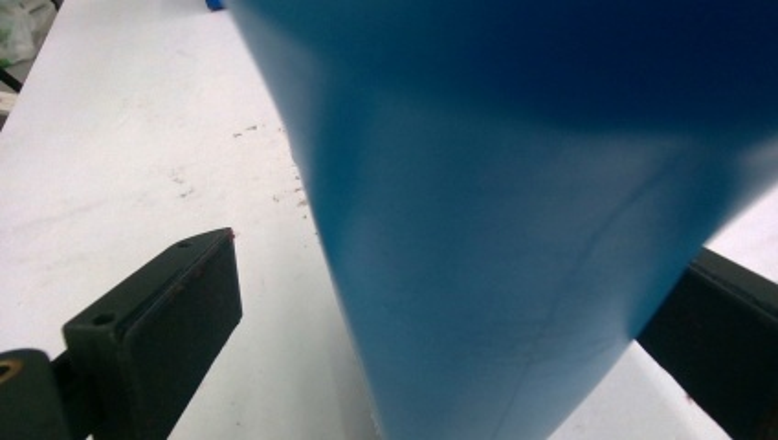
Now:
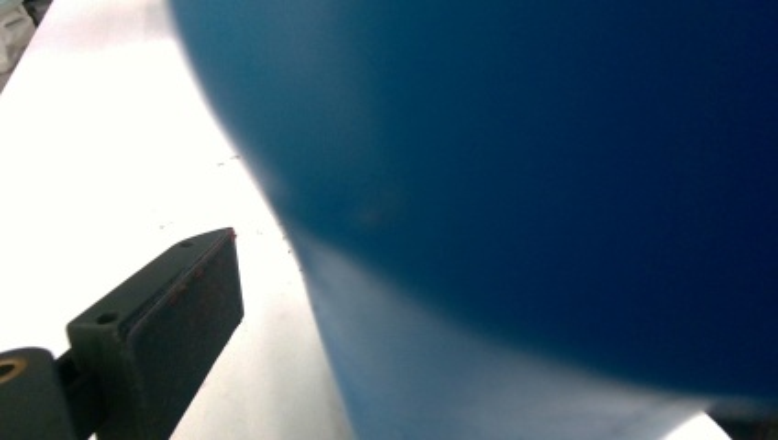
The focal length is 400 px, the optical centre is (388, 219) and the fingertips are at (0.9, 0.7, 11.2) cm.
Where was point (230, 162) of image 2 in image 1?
[246, 132]
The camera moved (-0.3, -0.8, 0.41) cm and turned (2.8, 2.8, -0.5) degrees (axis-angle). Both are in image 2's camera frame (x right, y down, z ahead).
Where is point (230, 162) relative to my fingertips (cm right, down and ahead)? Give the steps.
In image 1: (246, 132)
Lens distortion: small
With the camera's turn undone = (246, 132) rotated by (-2.8, -2.8, 0.5) degrees = (226, 150)
Disparity in y = 150 - 162 = -12 px
Pixels from centre = 150 - 219 = -69 px
Depth = (focal length × move down - pixels from centre × move ahead) / disparity = (400 × (-0.8) - (-69) × 0.41) / (-12) = (-320 - (-28.29)) / (-12) = -291.71 / (-12) = 24.3 cm
Right of the camera = (x - centre x) × depth / focal length = (230 - 388) × 24.3 / 400 = -9.6 cm
Down from the camera = (y - centre y) × depth / focal length = (162 - 219) × 24.3 / 400 = -3.5 cm
Offset = (right, down, depth) - fingertips = (-9.6, -3.5, 24.3) - (0.9, 0.7, 11.2) = (-10.5, -4.2, 13.1) cm
Is that point where the fingertips would close? no
